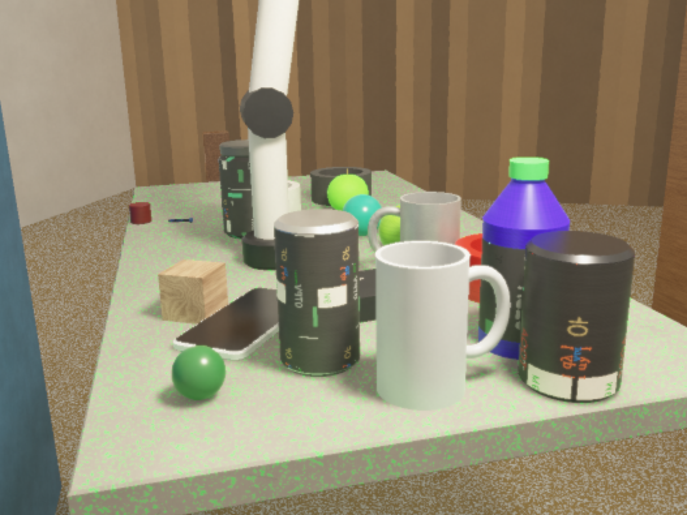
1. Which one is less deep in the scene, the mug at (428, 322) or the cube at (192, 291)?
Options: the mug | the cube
the mug
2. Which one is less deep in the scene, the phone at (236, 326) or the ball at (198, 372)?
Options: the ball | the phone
the ball
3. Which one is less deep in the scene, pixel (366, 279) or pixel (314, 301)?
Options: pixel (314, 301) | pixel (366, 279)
pixel (314, 301)
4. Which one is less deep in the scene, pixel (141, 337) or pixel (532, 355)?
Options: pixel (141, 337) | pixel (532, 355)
pixel (532, 355)
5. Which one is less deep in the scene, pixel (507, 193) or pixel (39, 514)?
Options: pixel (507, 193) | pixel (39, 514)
pixel (507, 193)
